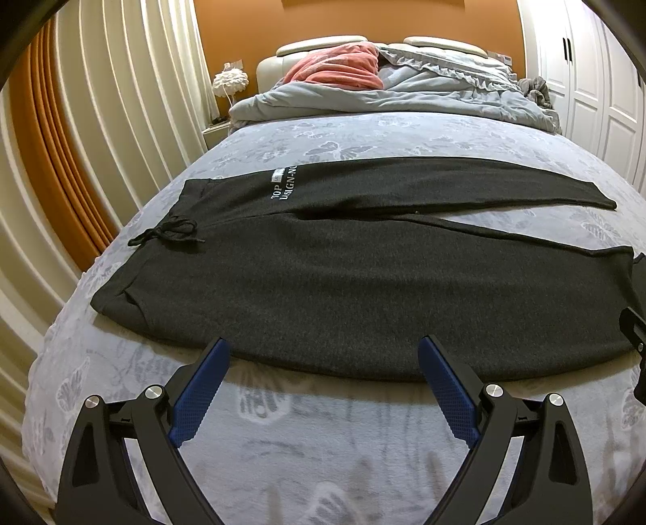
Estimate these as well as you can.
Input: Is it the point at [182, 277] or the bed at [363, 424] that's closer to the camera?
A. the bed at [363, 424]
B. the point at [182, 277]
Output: A
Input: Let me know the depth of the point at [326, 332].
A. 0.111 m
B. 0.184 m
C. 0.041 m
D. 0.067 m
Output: B
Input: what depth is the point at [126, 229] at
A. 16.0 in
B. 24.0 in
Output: A
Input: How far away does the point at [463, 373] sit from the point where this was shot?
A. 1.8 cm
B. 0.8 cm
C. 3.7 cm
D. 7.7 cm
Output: D
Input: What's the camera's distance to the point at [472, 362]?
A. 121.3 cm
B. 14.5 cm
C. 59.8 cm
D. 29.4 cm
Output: B
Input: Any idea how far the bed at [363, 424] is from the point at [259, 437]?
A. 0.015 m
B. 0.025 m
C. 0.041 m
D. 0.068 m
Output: D
